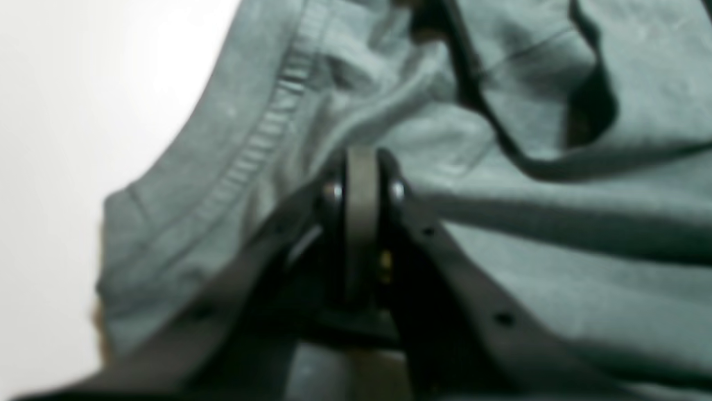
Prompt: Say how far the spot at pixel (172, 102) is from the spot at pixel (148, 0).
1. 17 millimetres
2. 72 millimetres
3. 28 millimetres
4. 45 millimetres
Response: 4

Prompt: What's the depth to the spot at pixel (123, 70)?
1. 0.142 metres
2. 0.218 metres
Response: 1

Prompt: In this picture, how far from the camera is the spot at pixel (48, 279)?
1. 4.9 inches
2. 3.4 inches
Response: 1

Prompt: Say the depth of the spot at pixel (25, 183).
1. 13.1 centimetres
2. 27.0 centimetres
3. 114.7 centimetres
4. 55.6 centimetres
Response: 1

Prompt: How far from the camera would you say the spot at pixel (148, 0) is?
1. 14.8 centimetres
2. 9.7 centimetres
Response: 1

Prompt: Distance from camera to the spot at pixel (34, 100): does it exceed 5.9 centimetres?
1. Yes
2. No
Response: 1

